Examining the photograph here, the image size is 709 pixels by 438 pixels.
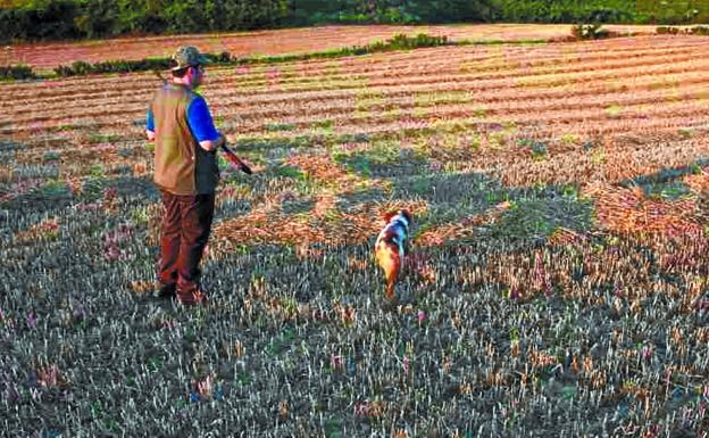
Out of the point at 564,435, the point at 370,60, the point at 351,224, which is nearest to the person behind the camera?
the point at 564,435

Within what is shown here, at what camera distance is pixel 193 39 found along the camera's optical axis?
133 ft

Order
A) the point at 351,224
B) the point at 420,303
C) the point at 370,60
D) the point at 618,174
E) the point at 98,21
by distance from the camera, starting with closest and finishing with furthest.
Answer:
1. the point at 420,303
2. the point at 351,224
3. the point at 618,174
4. the point at 370,60
5. the point at 98,21

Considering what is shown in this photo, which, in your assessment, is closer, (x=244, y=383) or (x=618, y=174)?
(x=244, y=383)

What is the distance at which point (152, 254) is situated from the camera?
24.4 ft

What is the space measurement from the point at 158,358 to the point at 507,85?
18.8 meters

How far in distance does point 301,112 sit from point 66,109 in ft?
25.0

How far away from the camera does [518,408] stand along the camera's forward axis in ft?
14.3

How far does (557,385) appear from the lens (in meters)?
4.66

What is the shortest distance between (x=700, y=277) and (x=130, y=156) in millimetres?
11088

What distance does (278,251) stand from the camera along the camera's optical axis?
7336mm

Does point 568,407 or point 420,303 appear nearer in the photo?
point 568,407

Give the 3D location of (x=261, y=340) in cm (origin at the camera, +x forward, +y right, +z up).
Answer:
(538, -72, -95)

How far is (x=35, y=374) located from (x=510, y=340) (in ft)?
11.5

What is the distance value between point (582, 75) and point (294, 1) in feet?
97.4

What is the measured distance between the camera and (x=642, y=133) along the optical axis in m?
14.5

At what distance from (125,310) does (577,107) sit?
15.2m

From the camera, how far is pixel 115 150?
48.0 ft

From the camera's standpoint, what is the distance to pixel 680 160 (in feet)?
35.7

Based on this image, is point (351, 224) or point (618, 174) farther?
point (618, 174)

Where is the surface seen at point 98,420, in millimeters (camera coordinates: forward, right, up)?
(4348, -1617, -1269)

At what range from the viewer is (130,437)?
420 cm

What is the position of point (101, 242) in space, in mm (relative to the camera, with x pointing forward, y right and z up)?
(7797, -2862, -270)
